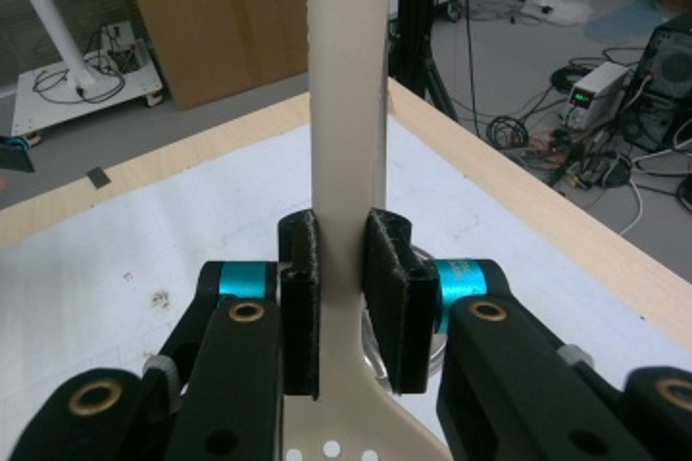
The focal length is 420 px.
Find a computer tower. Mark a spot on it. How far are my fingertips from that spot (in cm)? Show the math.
Where the fingertips would meet: at (330, 254), depth ≈ 11.2 cm
Computer tower: at (664, 100), depth ≈ 126.3 cm
Ahead = object depth - fingertip depth = 126.3 - 11.2 = 115.1 cm
Right of the fingertips ≈ 110.6 cm
Down from the fingertips ≈ -39.9 cm
Distance = sqrt(ahead^2 + right^2 + down^2) = sqrt(115.1^2 + 110.6^2 + (-39.9)^2) = 164.5 cm
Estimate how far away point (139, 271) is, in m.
0.42
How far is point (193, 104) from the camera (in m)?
1.89
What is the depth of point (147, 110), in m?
1.92
